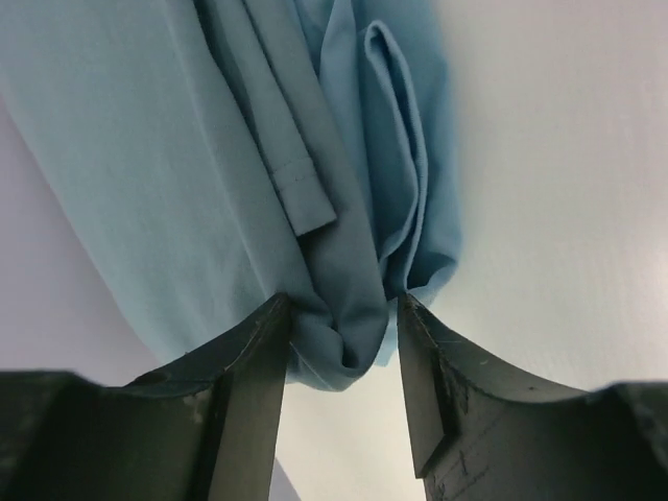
<question>Checking: how far is the spot at (x=280, y=321) from the sleeve hem at (x=304, y=199)?
A) 41 millimeters B) 70 millimeters</question>
<answer>A)</answer>
<question>Nearer to camera: the spot at (x=493, y=96), or the spot at (x=105, y=140)?
A) the spot at (x=105, y=140) B) the spot at (x=493, y=96)</question>
<answer>B)</answer>
<question>Tell me how far into the scene the spot at (x=280, y=321) sits, measured from the camera.
A) 70 millimeters B) 124 millimeters</question>
<answer>B)</answer>
<question>Please compute the straight-line distance between the spot at (x=253, y=245) and the spot at (x=342, y=151).
A) 209 millimeters B) 97 millimeters C) 45 millimeters D) 21 millimeters</question>
<answer>C)</answer>
<question>Depth of the sleeve hem at (x=304, y=199) from the viewer?
A) 47 millimeters B) 80 millimeters C) 136 millimeters</question>
<answer>C)</answer>
<question>Please report the distance between the lens and the spot at (x=436, y=181).
A) 30 millimeters B) 142 millimeters C) 65 millimeters D) 311 millimeters</question>
<answer>B)</answer>
<question>How far is the spot at (x=342, y=151) from where the picture was taken?
A) 95 millimeters B) 133 millimeters C) 67 millimeters D) 187 millimeters</question>
<answer>B)</answer>
<question>Depth estimate for the spot at (x=253, y=245), please.
A) 558 millimeters B) 282 millimeters C) 143 millimeters</question>
<answer>C)</answer>
